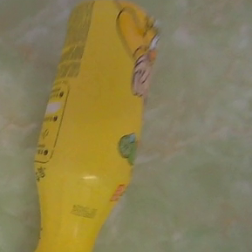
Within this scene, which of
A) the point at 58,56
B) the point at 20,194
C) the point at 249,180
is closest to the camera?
the point at 20,194

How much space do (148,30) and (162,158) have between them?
0.11 meters

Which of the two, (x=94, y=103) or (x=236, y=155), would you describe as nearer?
(x=94, y=103)

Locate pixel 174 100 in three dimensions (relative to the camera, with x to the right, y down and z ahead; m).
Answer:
(0.042, -0.022, 0.313)

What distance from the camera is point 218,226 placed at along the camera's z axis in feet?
0.97

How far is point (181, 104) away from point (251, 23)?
129mm

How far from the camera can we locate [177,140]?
0.30m

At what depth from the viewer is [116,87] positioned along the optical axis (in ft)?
0.71

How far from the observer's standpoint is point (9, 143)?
0.829 ft

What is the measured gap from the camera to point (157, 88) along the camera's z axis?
310 mm

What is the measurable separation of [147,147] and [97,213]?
0.09m

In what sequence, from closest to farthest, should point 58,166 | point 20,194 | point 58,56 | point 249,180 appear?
point 58,166 → point 20,194 → point 58,56 → point 249,180

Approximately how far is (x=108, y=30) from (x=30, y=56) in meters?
0.09

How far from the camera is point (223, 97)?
332mm

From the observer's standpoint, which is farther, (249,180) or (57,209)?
(249,180)

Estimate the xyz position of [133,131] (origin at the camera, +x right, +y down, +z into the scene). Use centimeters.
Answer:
(0.5, 0.4, 22.3)

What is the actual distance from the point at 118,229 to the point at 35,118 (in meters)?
0.11

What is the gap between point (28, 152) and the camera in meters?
0.26

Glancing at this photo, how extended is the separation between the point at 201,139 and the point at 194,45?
0.299 feet

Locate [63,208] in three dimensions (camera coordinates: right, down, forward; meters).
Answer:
(-0.038, 0.051, 0.205)

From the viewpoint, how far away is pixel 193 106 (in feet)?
1.04

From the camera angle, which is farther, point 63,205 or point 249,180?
point 249,180

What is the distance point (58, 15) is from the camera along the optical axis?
0.29 meters
